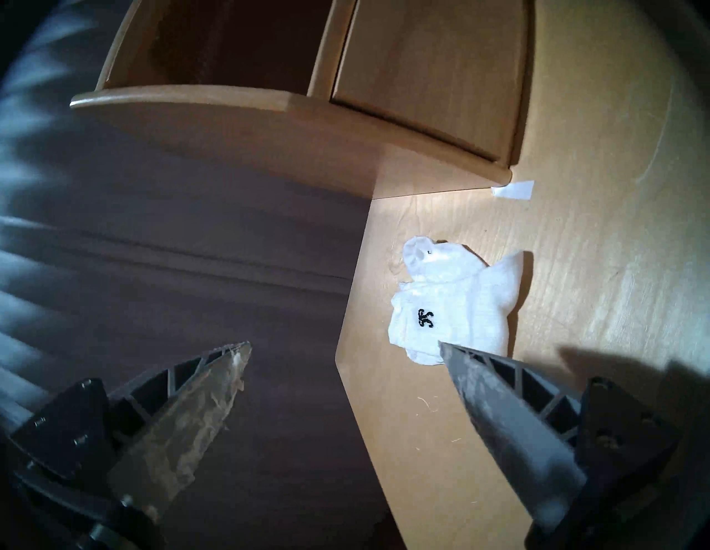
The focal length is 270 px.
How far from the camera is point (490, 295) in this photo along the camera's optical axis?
19.8 cm

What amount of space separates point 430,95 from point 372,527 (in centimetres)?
201.9

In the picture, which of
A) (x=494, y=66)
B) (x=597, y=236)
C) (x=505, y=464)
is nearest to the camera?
(x=505, y=464)

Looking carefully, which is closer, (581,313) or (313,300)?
(581,313)

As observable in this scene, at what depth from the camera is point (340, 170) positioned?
308 millimetres

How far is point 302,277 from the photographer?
1058mm

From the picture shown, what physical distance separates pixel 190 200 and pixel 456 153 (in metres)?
1.004

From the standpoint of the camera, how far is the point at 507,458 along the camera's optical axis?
66mm

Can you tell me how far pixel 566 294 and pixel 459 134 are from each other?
131 millimetres

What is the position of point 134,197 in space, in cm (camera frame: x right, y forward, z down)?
(-79.4, 88.1, -27.8)

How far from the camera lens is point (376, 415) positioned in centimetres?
36.9

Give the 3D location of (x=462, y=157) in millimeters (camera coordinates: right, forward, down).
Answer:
(85, 196, -88)

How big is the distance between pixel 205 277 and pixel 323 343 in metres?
0.534

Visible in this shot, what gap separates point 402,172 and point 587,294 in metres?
0.183

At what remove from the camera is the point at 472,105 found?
7.23 inches

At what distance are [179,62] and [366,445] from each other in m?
0.547

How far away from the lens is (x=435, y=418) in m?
0.250

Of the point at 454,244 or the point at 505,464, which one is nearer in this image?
the point at 505,464

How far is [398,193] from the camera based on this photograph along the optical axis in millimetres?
378

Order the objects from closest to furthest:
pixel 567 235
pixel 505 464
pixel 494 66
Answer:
pixel 505 464 < pixel 567 235 < pixel 494 66

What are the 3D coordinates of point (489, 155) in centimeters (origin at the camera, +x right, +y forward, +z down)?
(10.8, 20.0, -9.3)

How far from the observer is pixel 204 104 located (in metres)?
0.165
